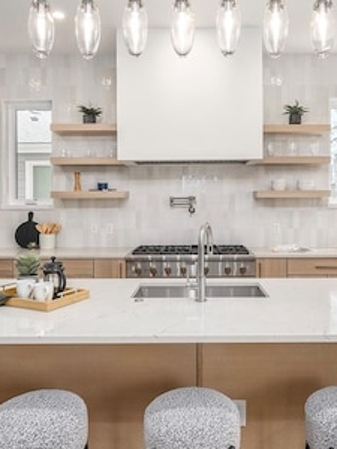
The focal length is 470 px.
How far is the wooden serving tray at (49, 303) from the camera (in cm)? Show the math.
Opposite edges: (7, 298), (88, 298)
Real span ≈ 35.3 cm
Apparent span = 88 - 7 = 81 px
Distance from the camera = focal length · real span / apparent span = 470 · 35.3 / 81 = 204.8 cm
